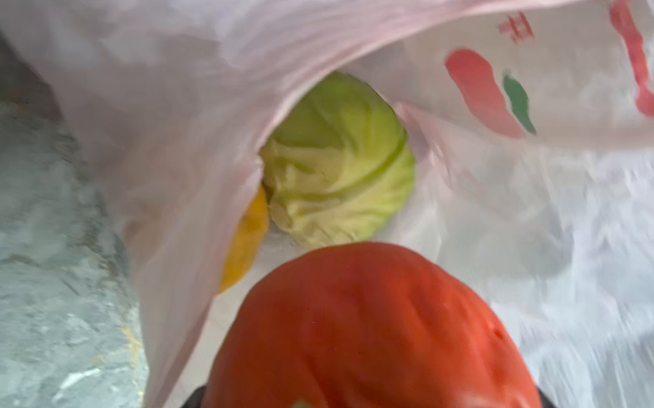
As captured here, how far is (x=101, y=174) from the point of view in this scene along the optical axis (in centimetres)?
22.9

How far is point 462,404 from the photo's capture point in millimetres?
66

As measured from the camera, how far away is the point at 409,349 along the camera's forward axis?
0.07 metres

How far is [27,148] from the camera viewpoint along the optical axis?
21.5 centimetres

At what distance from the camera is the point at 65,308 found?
22.0 centimetres

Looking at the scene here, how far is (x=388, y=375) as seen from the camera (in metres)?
0.07

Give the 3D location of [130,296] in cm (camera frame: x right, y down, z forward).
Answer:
(-10.2, 4.5, 23.4)

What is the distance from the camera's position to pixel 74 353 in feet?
0.72

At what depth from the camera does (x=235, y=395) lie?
0.07 meters

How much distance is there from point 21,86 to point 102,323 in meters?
0.12

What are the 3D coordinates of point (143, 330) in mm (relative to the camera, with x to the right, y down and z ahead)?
(-94, 61, 232)
